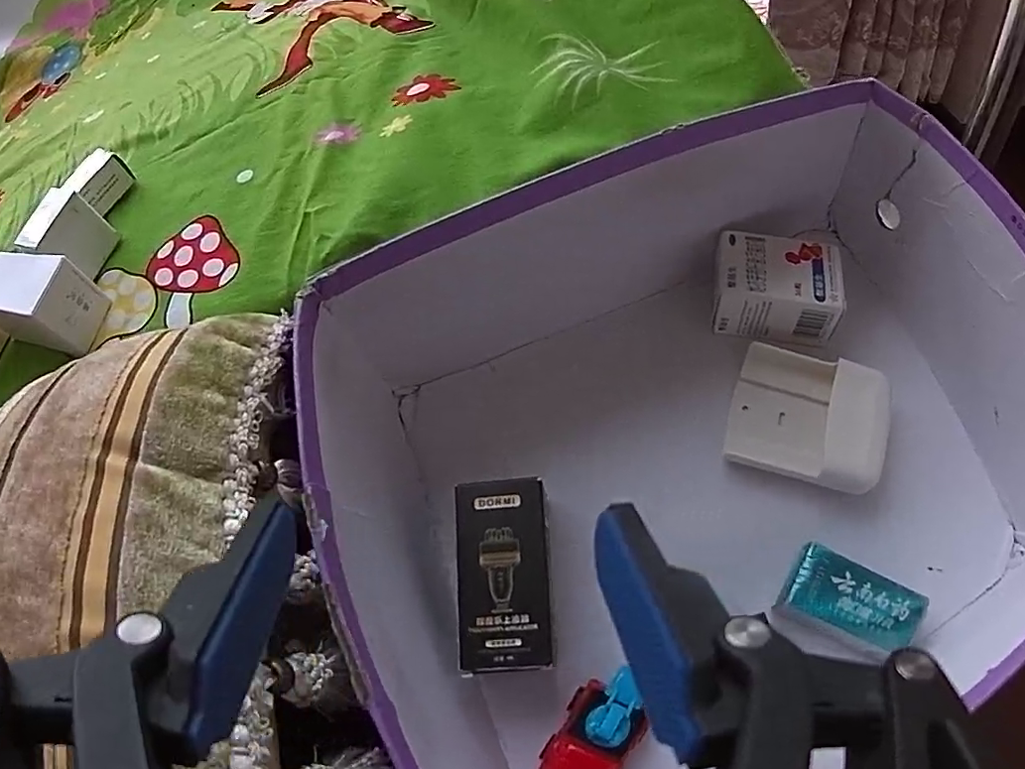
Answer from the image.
[request] width check, the black DORMI box at pixel <500, 528> vs 74 millimeters: is it wider
[reply] no
[request] Tell me the distance from the viewpoint to the black DORMI box at pixel <500, 528>.
[reply] about 250 millimeters
[request] Which one is less deep in the scene, the striped cushion at pixel <54, 519> or the teal packet at pixel <875, 612>?
[reply] the striped cushion
[request] Roughly how far is the teal packet at pixel <875, 612> from the striped cushion at pixel <54, 519> in the actual scene?
[reply] about 306 millimeters
